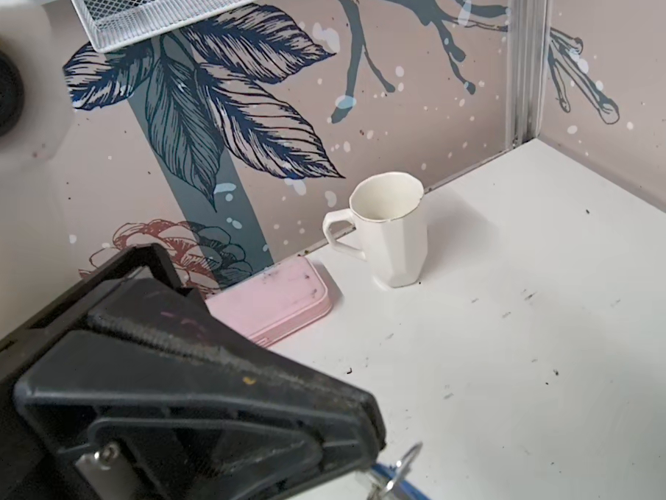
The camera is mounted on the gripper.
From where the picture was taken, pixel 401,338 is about 55.0 centimeters away.
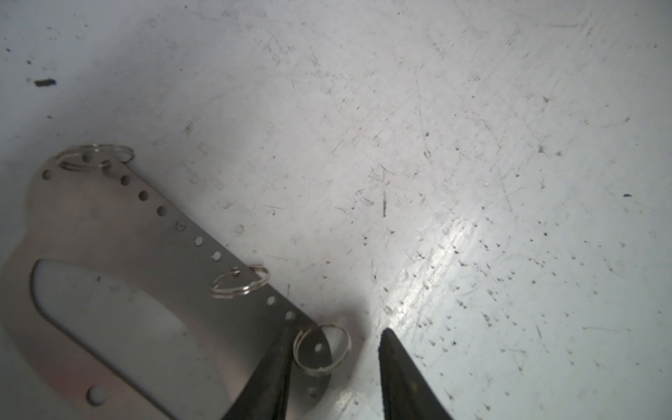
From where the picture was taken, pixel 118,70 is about 10.8 centimeters away.
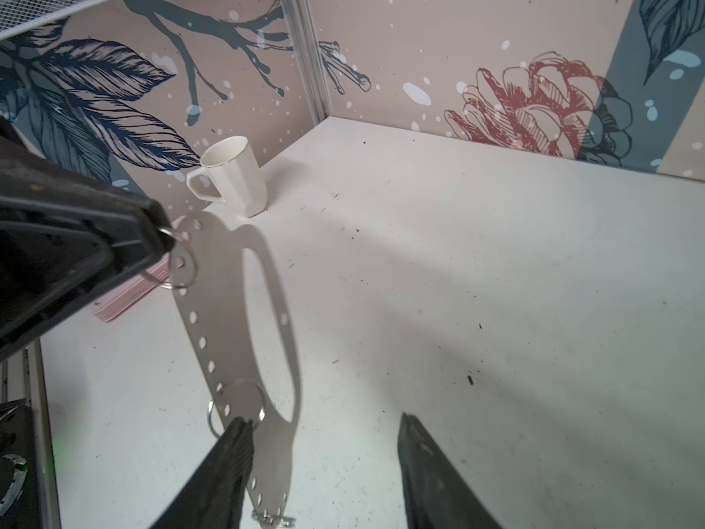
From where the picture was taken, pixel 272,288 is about 40.5 centimeters away.
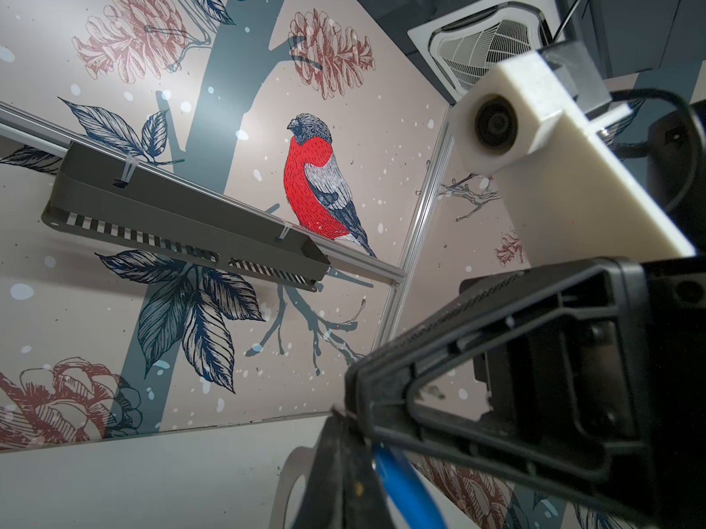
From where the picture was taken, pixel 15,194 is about 38.5 centimeters away.
